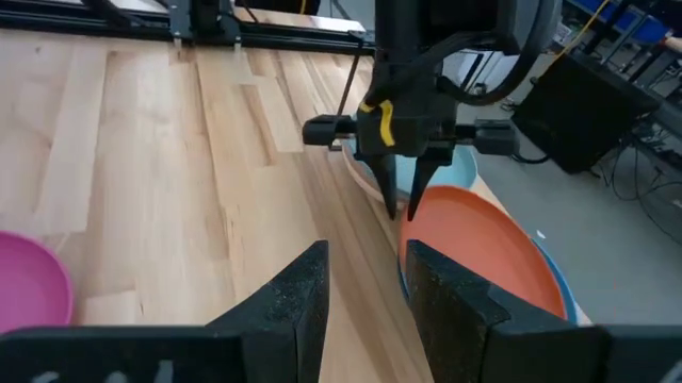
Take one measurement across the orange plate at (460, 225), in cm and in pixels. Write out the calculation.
Actual span ~ 17.8 cm
Opposite edges: (403, 220), (546, 264)
Span in the image = sqrt((546 - 403)**2 + (264 - 220)**2) = 150 px
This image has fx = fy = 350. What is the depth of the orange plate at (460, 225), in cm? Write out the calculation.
Depth = focal length * actual span / span in the image = 350 * 17.8 / 150 = 41.5 cm
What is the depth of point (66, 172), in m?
0.406
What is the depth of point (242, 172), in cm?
47.7
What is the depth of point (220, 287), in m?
0.365
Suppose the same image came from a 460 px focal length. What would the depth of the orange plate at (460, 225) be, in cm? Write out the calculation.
Depth = focal length * actual span / span in the image = 460 * 17.8 / 150 = 54.6 cm
